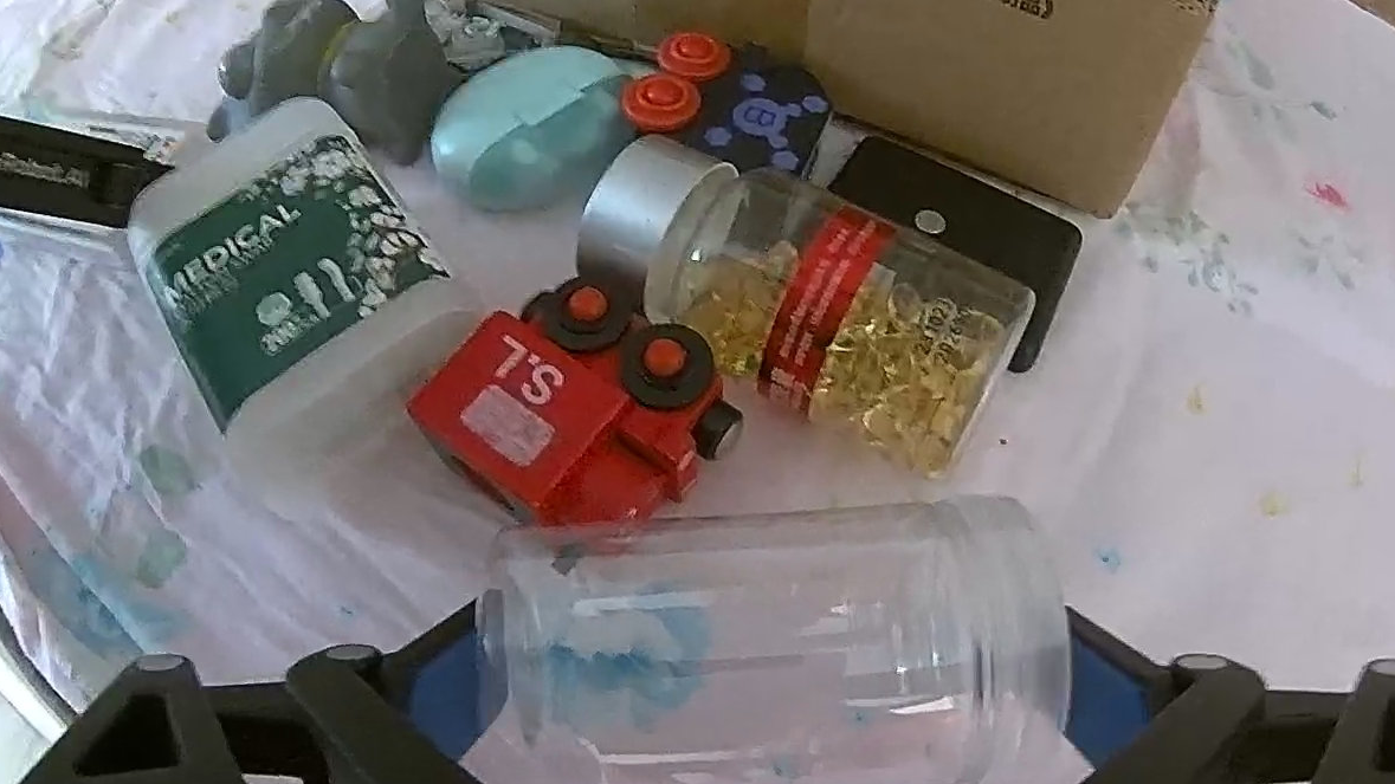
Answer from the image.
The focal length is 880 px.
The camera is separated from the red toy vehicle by 17 centimeters.
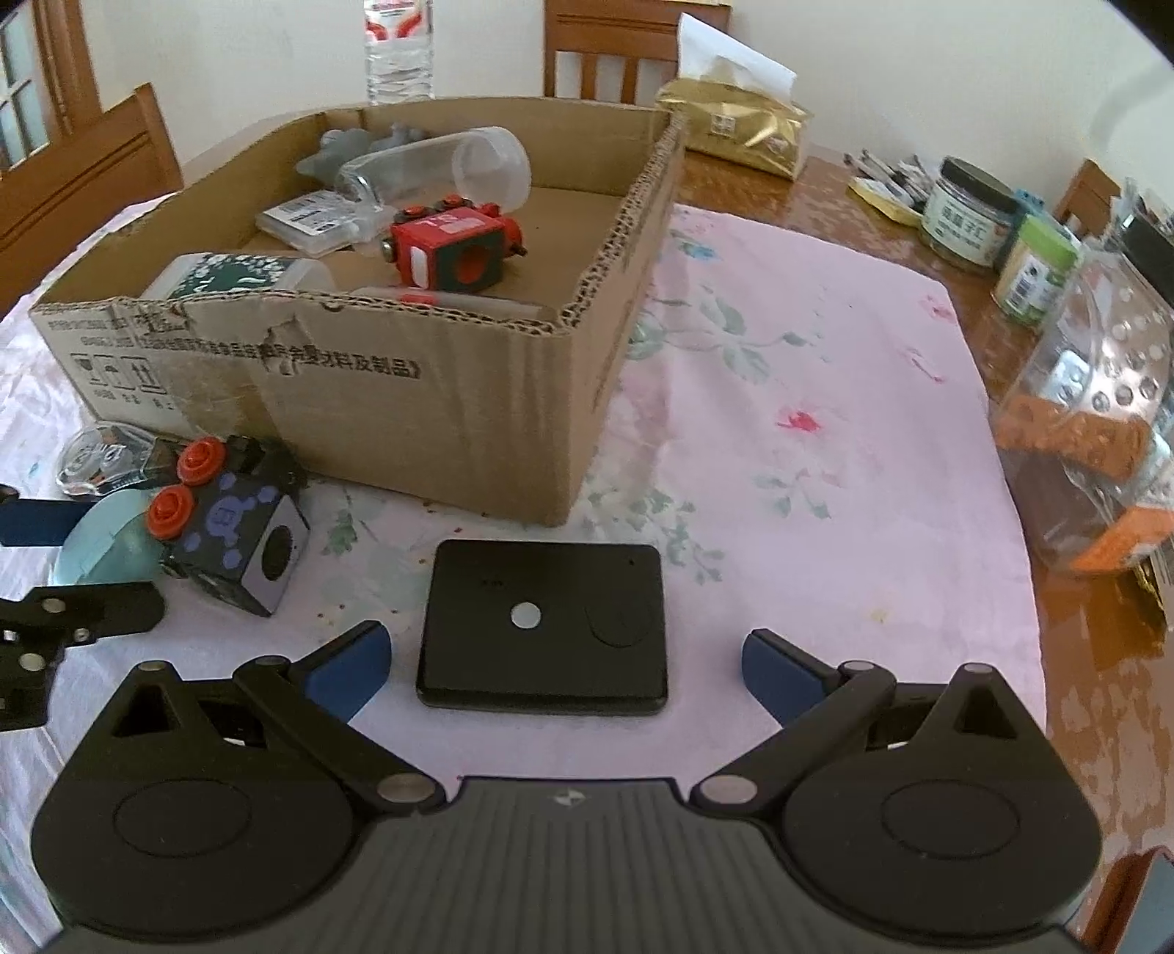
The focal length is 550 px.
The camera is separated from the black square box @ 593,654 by 14 centimeters.
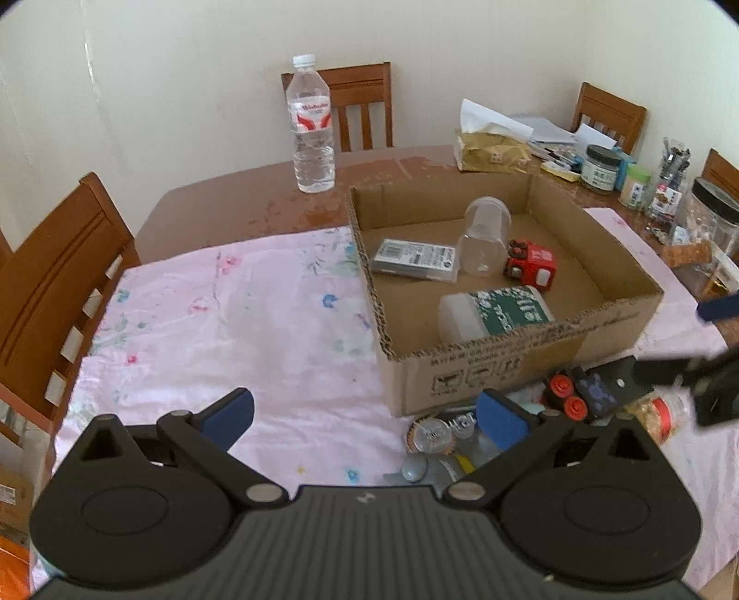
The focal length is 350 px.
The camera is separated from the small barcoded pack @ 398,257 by 34 centimeters.
